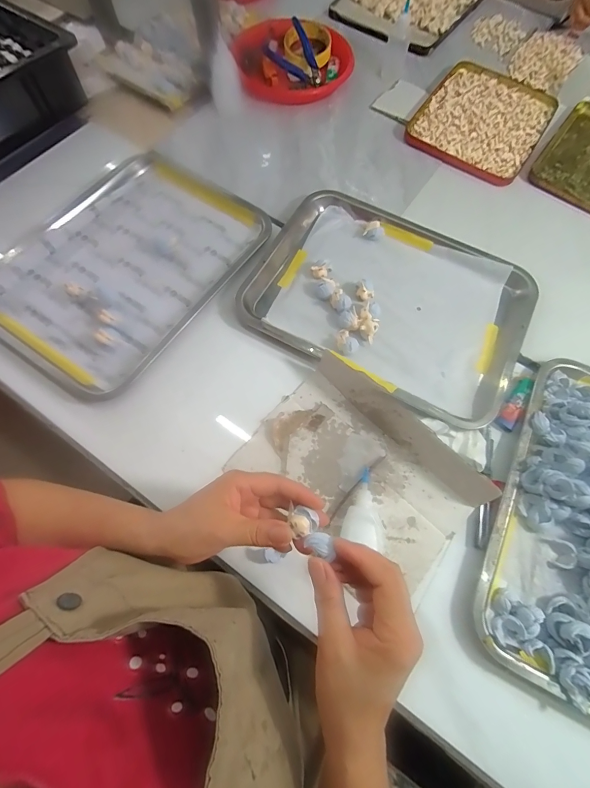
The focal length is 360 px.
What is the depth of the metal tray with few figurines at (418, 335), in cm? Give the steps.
Edges: (270, 249), (517, 361)
True size ≈ 36.4 cm
Apparent size = sqrt((517 - 270)^2 + (361 - 249)^2) = 271 px
Depth = focal length * true size / apparent size = 360 * 36.4 / 271 = 48.4 cm
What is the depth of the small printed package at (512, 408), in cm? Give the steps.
Edges: (530, 378), (502, 429)
True size ≈ 7.1 cm
Apparent size = sqrt((530 - 502)^2 + (429 - 378)^2) = 58 px
Depth = focal length * true size / apparent size = 360 * 7.1 / 58 = 44.1 cm
